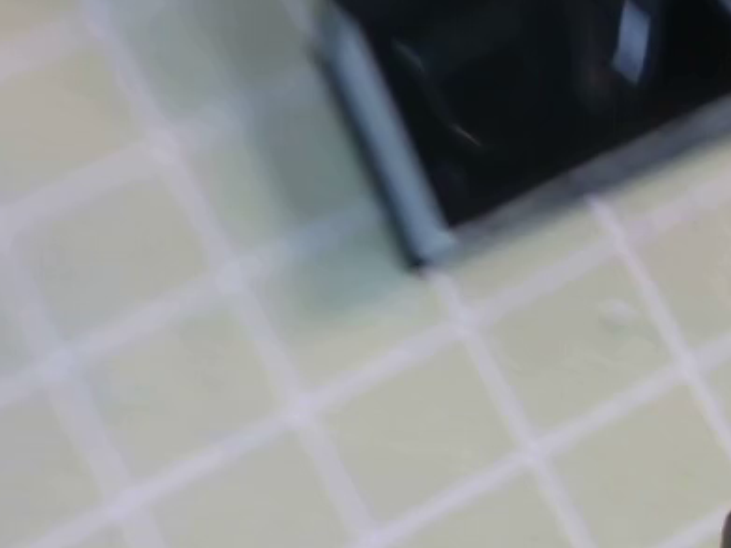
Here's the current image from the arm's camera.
Along the viewing direction, how far away is the case seen at (391, 135)? In centimeters, please.
28.1

Quick one: depth of the spot at pixel (371, 178)? In centimeters, please.
30.9

How far back from the lens is the spot at pixel (608, 492)? In centimeters, please.
29.3

Give the 3D distance separating the spot at pixel (365, 391) and the case seen at (391, 135). In centimeters, please.
6.7

Find the distance between the spot at pixel (608, 492) and the spot at pixel (556, 401). In centimeters, please.
2.8

If I'm looking through this camera, how far away is the spot at pixel (556, 401)? In centimeters, please.
29.8

Estimate how far from the lens the spot at pixel (372, 42) is. In centimeters, please.
27.7

Depth estimate for the spot at pixel (668, 42), please. In centimeters, please.
28.1

